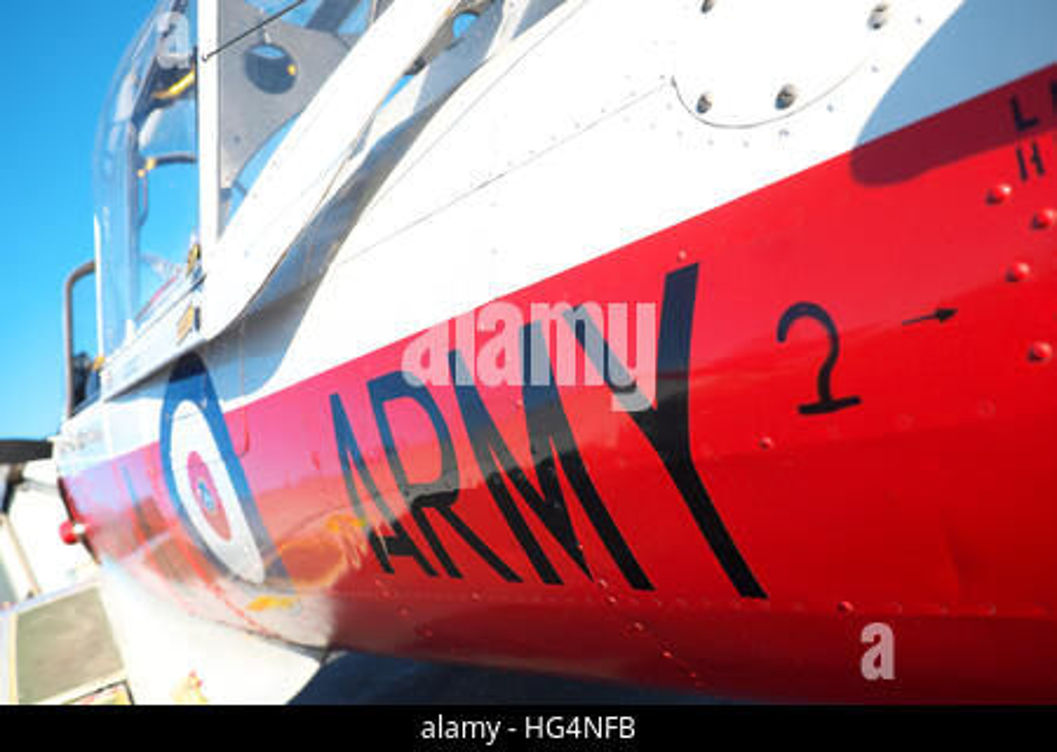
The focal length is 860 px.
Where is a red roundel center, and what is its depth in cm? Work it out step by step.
Location: (207, 497)
Edges: (191, 454), (226, 539)
Size in the image = sqrt((226 - 191)^2 + (539 - 454)^2) = 92 px
Real size: about 16.9 cm
Depth = focal length * real size / size in the image = 860 * 16.9 / 92 = 158.0 cm
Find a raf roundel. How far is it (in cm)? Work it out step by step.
Location: (210, 478)
Edges: (174, 370), (245, 581)
Size in the image = sqrt((245 - 174)^2 + (581 - 370)^2) = 223 px
Real size: about 40.9 cm
Depth = focal length * real size / size in the image = 860 * 40.9 / 223 = 157.7 cm
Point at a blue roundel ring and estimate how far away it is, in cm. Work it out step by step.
Location: (233, 471)
Edges: (177, 365), (254, 583)
Size in the image = sqrt((254 - 177)^2 + (583 - 365)^2) = 231 px
Real size: about 41.9 cm
Depth = focal length * real size / size in the image = 860 * 41.9 / 231 = 156.0 cm
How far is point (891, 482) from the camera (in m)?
0.817
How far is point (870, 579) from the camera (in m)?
0.849
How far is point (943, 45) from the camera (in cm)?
78.3
